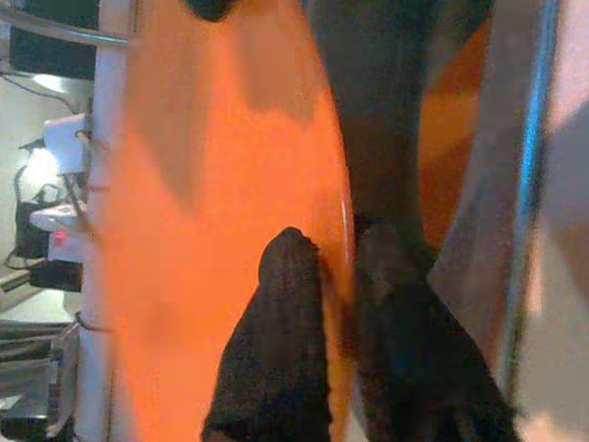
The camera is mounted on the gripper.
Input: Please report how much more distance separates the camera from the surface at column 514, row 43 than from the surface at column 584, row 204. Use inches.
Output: 0.8
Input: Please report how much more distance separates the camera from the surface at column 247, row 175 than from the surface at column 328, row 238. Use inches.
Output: 1.8
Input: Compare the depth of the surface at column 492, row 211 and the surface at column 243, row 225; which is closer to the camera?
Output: surface at column 492, row 211
